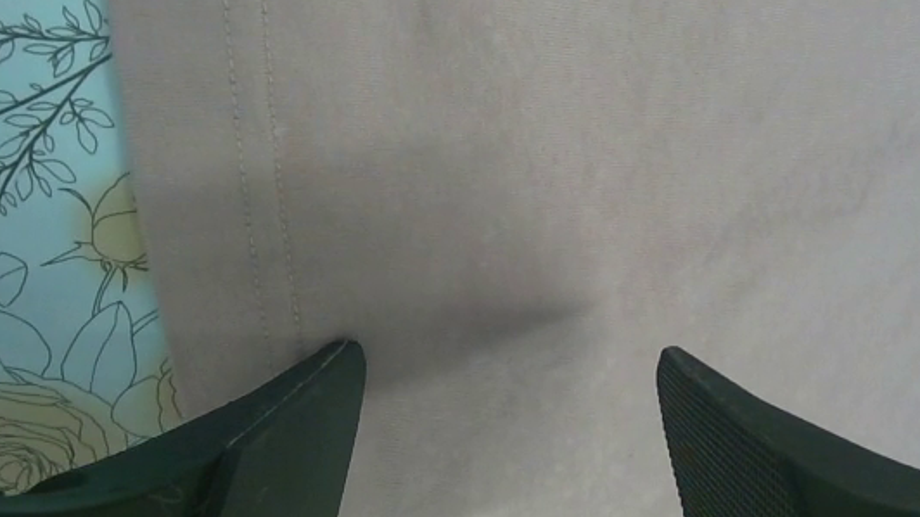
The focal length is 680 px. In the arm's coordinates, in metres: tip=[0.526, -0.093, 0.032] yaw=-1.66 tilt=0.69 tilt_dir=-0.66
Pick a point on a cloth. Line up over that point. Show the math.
Cloth: pixel (530, 123)
Spot straight below the gripper: (478, 333)
Gap right in the picture ~ 0.013 m
Gap up in the picture ~ 0.049 m
Picture right, in the arm's axes = (cos(yaw), sin(yaw)) = (cos(-1.66), sin(-1.66)) = (-0.089, -0.996)
Picture up, in the arm's axes = (-sin(yaw), cos(yaw)) = (0.996, -0.089)
Move = gap right * picture right + gap up * picture up = 0.013 * (-0.089, -0.996) + 0.049 * (0.996, -0.089) = (0.048, -0.017) m
Target = tip + move = (0.526, -0.093) + (0.048, -0.017) = (0.574, -0.110) m
Length of the move = sqrt(0.048**2 + (-0.017)**2) = 0.051 m
Lined up before moving (within 0.02 m)? 0.051 >= 0.02, so no
